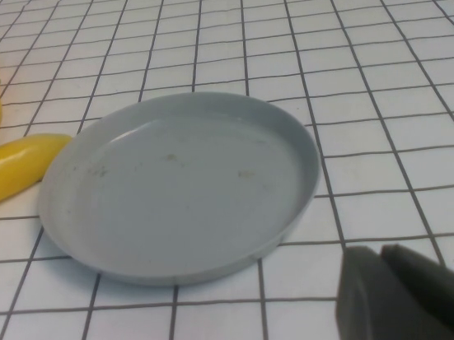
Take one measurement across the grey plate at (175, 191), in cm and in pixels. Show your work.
True size ≈ 18.9 cm
Opposite edges: (38, 203), (318, 175)
Apparent size = sqrt((318 - 38)^2 + (203 - 175)^2) = 281 px
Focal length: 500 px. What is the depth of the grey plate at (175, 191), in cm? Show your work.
Depth = focal length * true size / apparent size = 500 * 18.9 / 281 = 33.6 cm
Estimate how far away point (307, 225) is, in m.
0.31
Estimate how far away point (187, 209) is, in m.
0.34
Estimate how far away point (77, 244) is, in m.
0.33
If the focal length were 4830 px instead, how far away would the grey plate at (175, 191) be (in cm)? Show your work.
Depth = focal length * true size / apparent size = 4830 * 18.9 / 281 = 324.9 cm
